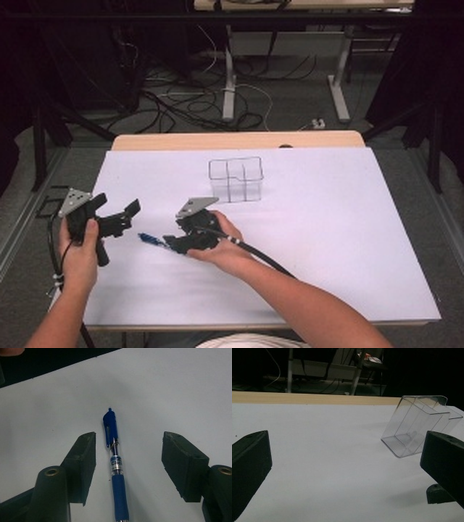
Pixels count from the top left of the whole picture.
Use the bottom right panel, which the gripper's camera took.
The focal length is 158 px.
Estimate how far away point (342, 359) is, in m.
1.96
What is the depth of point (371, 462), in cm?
27.8
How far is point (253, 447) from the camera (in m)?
0.07
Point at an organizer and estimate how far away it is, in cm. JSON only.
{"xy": [414, 426], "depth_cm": 26.5}
